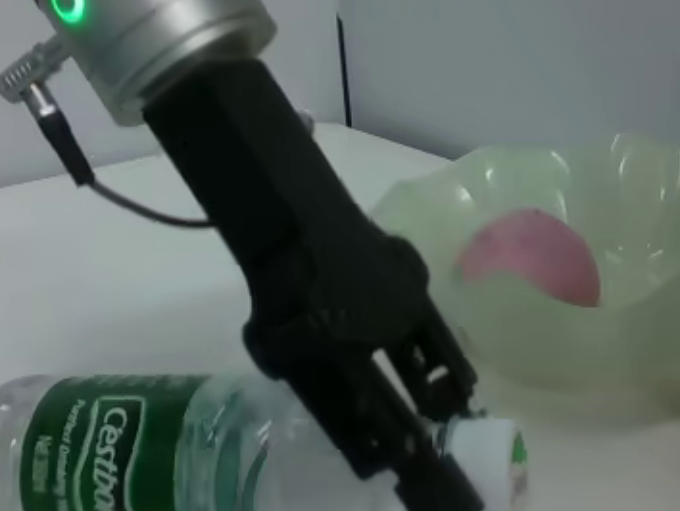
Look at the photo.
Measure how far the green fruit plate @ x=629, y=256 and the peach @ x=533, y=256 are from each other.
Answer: 10.1 cm
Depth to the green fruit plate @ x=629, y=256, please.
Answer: 58.6 cm
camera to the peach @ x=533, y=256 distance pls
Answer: 50.6 cm
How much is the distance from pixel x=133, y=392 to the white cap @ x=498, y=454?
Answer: 11.4 cm
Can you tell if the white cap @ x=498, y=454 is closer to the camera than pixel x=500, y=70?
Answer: yes
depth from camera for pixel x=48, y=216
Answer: 77.9 cm
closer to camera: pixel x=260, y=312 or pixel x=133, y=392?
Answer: pixel x=260, y=312
